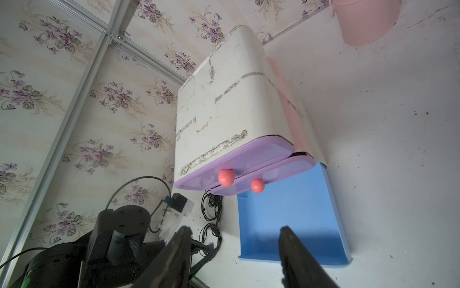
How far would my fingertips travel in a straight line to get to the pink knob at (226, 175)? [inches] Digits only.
5.0
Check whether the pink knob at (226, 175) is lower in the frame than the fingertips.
no
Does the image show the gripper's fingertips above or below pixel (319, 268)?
above
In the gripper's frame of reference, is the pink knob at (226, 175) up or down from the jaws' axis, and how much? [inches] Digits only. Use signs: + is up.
-1.9
